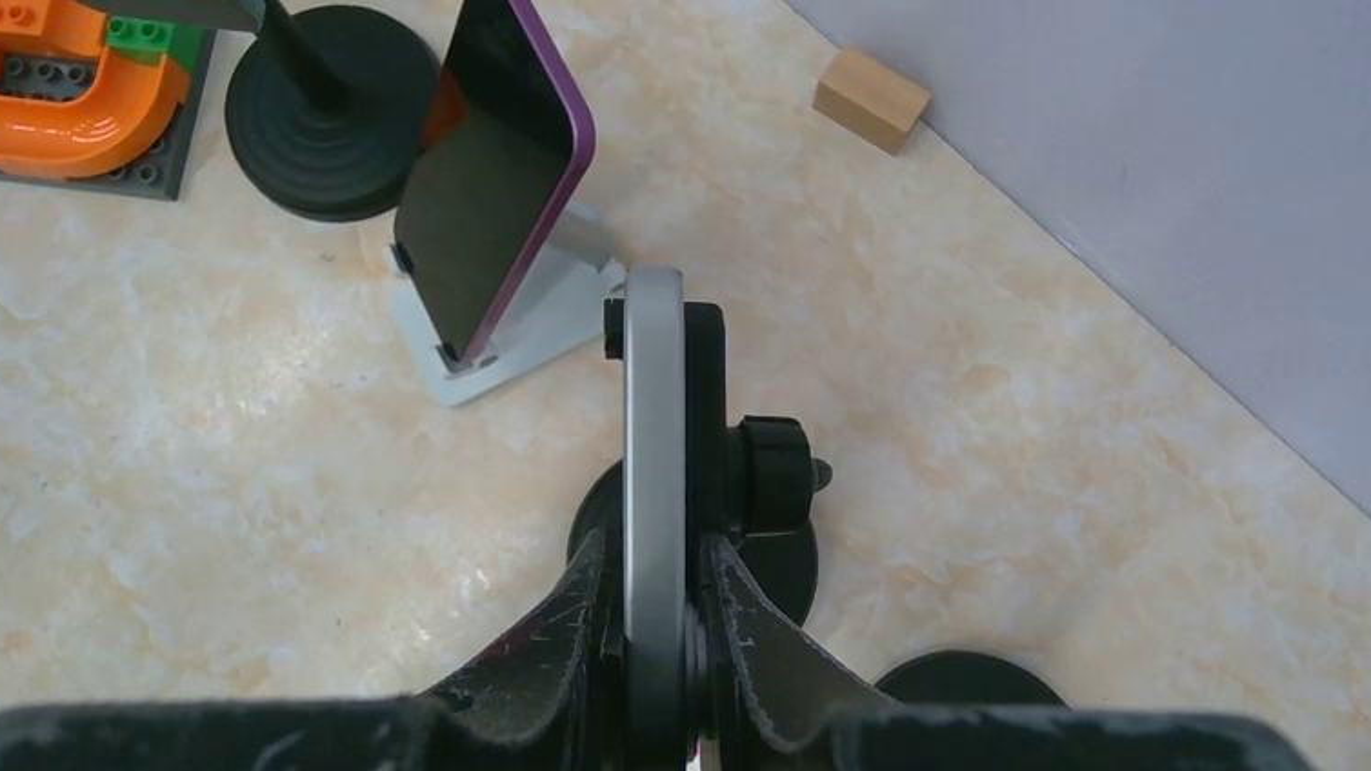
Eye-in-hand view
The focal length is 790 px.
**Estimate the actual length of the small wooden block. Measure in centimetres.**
5.0

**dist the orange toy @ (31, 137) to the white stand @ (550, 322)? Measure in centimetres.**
26.7

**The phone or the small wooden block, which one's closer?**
phone

